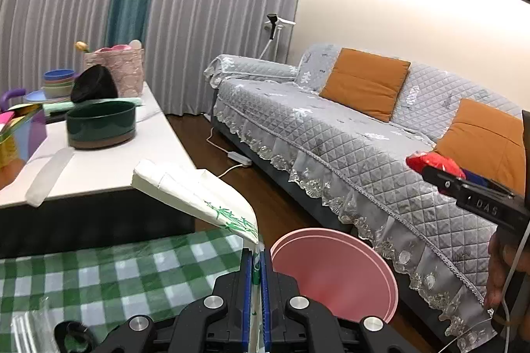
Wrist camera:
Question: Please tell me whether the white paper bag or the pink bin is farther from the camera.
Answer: The pink bin

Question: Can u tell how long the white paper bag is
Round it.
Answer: 0.07 meters

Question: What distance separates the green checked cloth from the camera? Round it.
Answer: 0.25 meters

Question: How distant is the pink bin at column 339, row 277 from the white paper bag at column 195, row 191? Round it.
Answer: 0.48 meters

